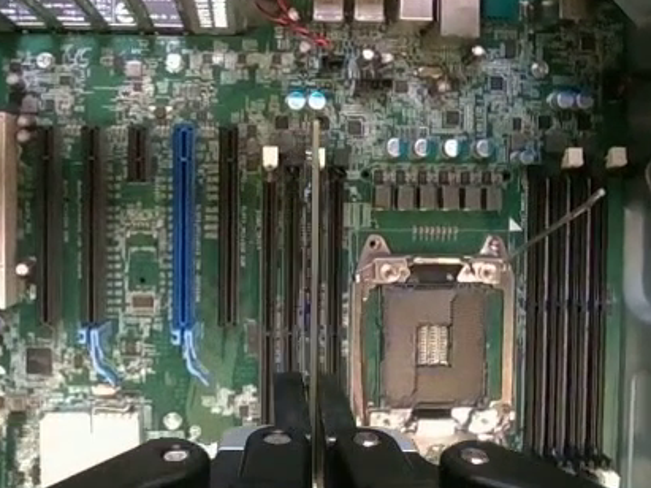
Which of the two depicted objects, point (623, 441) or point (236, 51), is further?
point (623, 441)

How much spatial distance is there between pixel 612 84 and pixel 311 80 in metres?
0.143

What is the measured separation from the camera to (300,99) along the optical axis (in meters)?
0.276

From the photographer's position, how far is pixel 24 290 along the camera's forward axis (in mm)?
274

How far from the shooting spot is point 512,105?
0.978 feet

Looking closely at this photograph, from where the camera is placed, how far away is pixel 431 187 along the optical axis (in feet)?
0.951

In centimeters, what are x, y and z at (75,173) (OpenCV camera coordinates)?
(-11.4, -3.2, 27.3)

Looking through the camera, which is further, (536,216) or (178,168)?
(536,216)

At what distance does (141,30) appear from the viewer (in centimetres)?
26.7

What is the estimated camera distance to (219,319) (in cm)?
27.8

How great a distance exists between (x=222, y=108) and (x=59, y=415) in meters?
0.158

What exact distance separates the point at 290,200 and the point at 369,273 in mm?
50

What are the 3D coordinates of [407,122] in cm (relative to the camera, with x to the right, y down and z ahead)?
(3.8, -5.6, 29.2)

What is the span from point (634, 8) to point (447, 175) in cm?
9.8

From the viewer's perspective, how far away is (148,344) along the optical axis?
0.284 meters

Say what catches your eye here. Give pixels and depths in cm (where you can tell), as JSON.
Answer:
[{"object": "ram", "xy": [317, 244]}, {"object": "empty CPU socket", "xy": [431, 339], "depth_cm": 30.0}]

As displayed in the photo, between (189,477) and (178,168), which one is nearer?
(189,477)

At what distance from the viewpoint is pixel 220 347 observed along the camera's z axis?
288 millimetres
